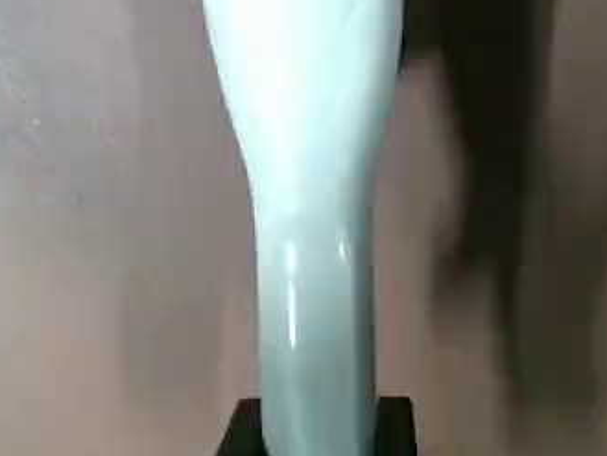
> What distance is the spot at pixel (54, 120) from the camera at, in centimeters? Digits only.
20.4
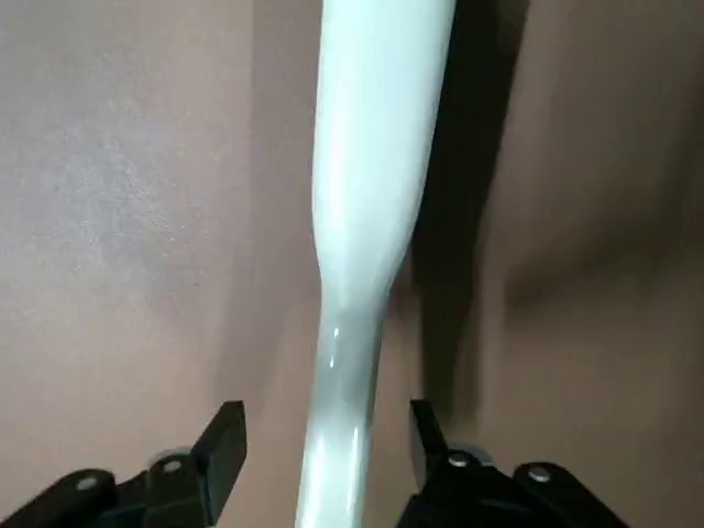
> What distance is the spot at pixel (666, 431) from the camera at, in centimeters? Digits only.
22.6
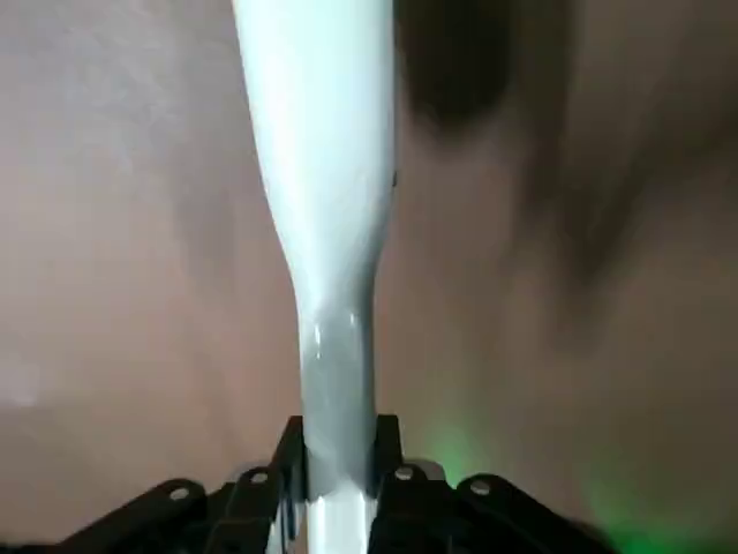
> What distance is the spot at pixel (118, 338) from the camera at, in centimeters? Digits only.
32.2
